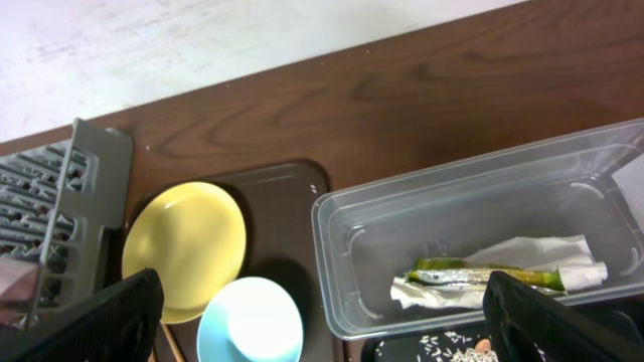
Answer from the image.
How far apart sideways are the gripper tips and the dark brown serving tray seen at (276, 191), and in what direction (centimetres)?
6.1 cm left
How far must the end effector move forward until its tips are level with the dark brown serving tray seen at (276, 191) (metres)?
0.330 m
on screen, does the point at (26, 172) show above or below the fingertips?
above
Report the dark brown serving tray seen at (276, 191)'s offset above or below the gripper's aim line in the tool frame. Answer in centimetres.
13.0 cm down
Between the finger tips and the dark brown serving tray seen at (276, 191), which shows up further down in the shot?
the finger tips
